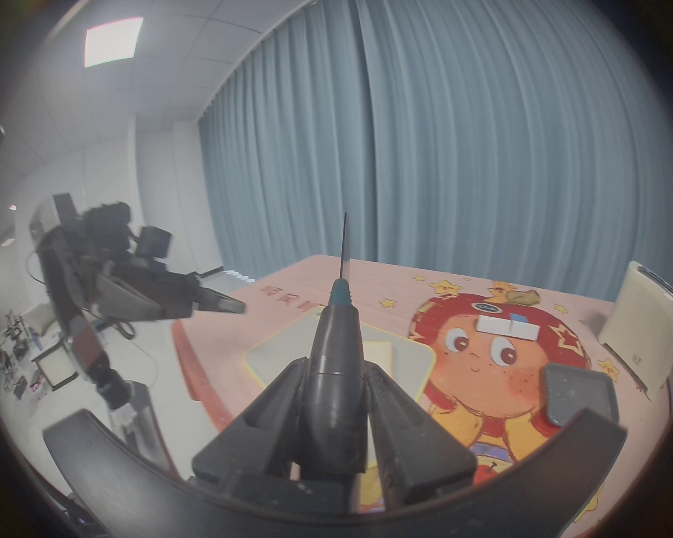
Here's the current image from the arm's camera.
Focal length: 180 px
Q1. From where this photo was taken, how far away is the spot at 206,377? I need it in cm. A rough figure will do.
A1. Approximately 22 cm.

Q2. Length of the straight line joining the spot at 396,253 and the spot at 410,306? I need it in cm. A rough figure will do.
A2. Approximately 74 cm.

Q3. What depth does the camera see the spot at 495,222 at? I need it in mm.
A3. Approximately 702 mm.

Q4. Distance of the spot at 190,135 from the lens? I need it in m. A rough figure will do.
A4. Approximately 2.05 m.

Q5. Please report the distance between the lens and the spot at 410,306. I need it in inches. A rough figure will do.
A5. Approximately 15 in.

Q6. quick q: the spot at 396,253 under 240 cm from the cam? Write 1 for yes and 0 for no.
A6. 1

